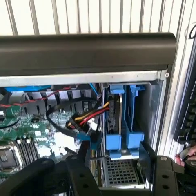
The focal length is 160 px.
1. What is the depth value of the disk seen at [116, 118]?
21.9 cm
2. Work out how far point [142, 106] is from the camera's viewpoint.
26.8 cm
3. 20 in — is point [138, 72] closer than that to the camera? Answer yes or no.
Yes
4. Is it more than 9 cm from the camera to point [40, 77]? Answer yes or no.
Yes
